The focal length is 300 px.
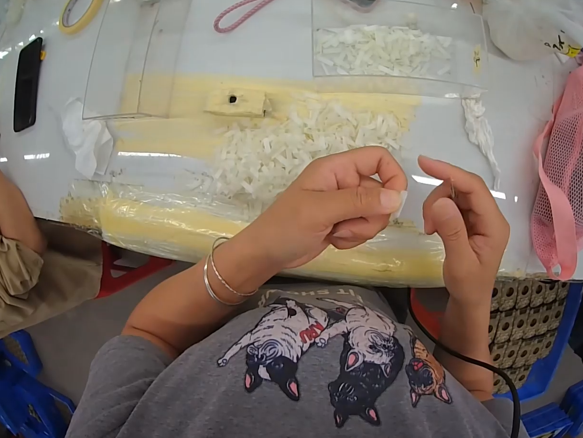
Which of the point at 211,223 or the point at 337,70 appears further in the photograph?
the point at 211,223

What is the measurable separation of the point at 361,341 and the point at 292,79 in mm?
279

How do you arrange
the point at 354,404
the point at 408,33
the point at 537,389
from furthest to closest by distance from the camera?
the point at 537,389
the point at 408,33
the point at 354,404

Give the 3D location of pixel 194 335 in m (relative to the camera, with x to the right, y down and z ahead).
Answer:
(-0.106, 0.120, 0.282)

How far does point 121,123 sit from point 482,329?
0.49m

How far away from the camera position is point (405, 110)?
30.1cm

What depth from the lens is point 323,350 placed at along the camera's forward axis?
210mm

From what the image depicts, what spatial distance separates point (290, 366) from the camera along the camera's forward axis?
0.641 feet

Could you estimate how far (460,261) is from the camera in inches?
7.85

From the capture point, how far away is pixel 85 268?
0.59 metres

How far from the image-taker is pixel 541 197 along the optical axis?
290mm

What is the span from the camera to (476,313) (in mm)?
230

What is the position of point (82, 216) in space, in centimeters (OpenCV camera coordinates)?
(-31.7, -0.8, 35.9)

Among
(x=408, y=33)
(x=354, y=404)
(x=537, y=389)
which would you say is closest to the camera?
(x=354, y=404)

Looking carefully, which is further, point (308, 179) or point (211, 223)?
point (211, 223)

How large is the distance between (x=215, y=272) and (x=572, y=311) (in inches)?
33.62

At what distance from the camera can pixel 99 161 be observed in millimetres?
326

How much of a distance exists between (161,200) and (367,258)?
0.26 m

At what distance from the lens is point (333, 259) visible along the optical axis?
33.5 centimetres

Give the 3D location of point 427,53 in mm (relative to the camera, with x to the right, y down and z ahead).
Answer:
(153, -198, 279)

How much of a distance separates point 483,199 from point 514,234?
0.673ft

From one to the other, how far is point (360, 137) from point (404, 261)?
15.2 centimetres

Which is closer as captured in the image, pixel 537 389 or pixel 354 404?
pixel 354 404
